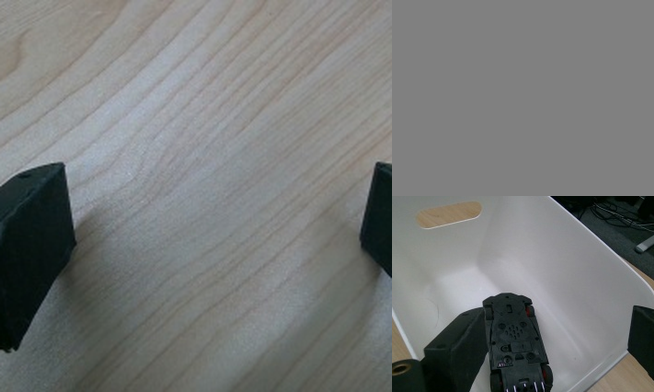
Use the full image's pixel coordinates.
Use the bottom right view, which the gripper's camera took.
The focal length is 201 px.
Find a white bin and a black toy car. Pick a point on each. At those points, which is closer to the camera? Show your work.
White bin: at (540, 253), depth ≈ 29.0 cm
Black toy car: at (516, 363), depth ≈ 21.1 cm
Comparison: 21.1 < 29.0
Answer: black toy car
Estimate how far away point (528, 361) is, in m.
0.214
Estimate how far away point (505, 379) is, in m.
0.198
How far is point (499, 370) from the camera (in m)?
0.204
